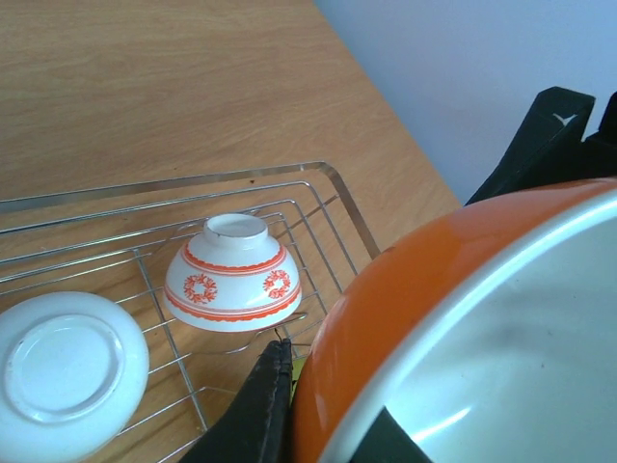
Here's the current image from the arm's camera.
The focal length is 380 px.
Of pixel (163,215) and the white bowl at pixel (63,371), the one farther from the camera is pixel (163,215).
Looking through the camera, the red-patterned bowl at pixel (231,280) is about 26.6 centimetres away.
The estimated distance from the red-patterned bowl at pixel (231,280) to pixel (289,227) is 20.9 centimetres.
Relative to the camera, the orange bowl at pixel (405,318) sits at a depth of 6.0 centimetres.
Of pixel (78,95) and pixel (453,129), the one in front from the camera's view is pixel (78,95).
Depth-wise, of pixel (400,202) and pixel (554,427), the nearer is pixel (554,427).
